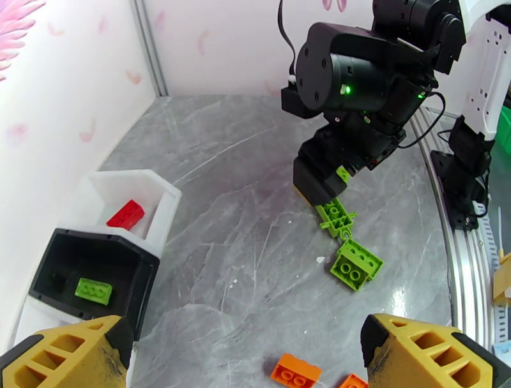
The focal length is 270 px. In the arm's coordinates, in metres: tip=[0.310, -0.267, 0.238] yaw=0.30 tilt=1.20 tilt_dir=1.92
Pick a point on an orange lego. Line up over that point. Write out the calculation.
Orange lego: at (291, 372)
Spot straight below the gripper: (273, 372)
Offset right in the image ≈ 0.020 m
Offset up in the image ≈ -0.002 m
Image right, in the arm's axes = (cos(yaw), sin(yaw)) = (cos(0.30), sin(0.30)) = (0.955, 0.296)
Image up, in the arm's axes = (-sin(yaw), cos(yaw)) = (-0.296, 0.955)
Move = offset right × image right + offset up × image up = 0.020 × (0.955, 0.296) + (-0.002) × (-0.296, 0.955) = (0.020, 0.004) m
New position = tip + move = (0.310, -0.267) + (0.020, 0.004) = (0.330, -0.263) m
Length of the move = √(0.020² + 0.004²) = 0.02040 m
Already lined up (within 0.02 m)? 0.02040 ≥ 0.02, so no
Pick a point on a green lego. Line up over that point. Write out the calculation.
Green lego: at (91, 290)
Spot straight below the gripper: (273, 372)
Offset right in the image ≈ -0.260 m
Offset up in the image ≈ 0.097 m
Image right, in the arm's axes = (cos(yaw), sin(yaw)) = (cos(0.30), sin(0.30)) = (0.955, 0.296)
Image up, in the arm's axes = (-sin(yaw), cos(yaw)) = (-0.296, 0.955)
Move = offset right × image right + offset up × image up = -0.260 × (0.955, 0.296) + 0.097 × (-0.296, 0.955) = (-0.277, 0.016) m
New position = tip + move = (0.310, -0.267) + (-0.277, 0.016) = (0.033, -0.251) m
Length of the move = √((-0.277)² + 0.016²) = 0.277 m
Already lined up (within 0.02 m)? 0.277 ≥ 0.02, so no
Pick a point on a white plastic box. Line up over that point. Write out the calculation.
White plastic box: at (103, 191)
Spot straight below the gripper: (273, 372)
Offset right in the image ≈ -0.284 m
Offset up in the image ≈ 0.276 m
Image right, in the arm's axes = (cos(yaw), sin(yaw)) = (cos(0.30), sin(0.30)) = (0.955, 0.296)
Image up, in the arm's axes = (-sin(yaw), cos(yaw)) = (-0.296, 0.955)
Move = offset right × image right + offset up × image up = -0.284 × (0.955, 0.296) + 0.276 × (-0.296, 0.955) = (-0.353, 0.180) m
New position = tip + move = (0.310, -0.267) + (-0.353, 0.180) = (-0.043, -0.087) m
Length of the move = √((-0.353)² + 0.180²) = 0.396 m
Already lined up (within 0.02 m)? 0.396 ≥ 0.02, so no
